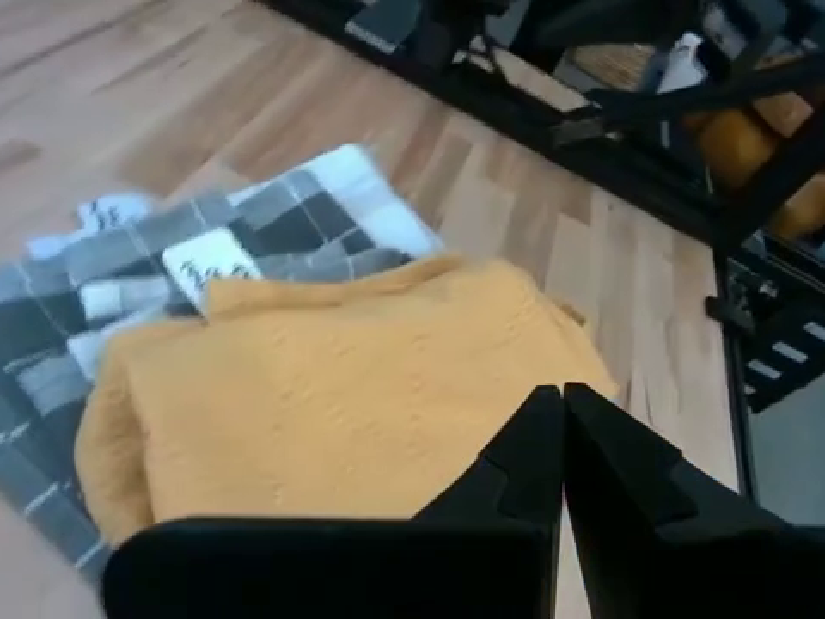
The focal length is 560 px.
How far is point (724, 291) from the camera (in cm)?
57.7
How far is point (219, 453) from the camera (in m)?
0.209
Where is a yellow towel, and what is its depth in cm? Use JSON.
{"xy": [315, 404], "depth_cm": 23.9}
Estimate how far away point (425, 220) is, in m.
0.449
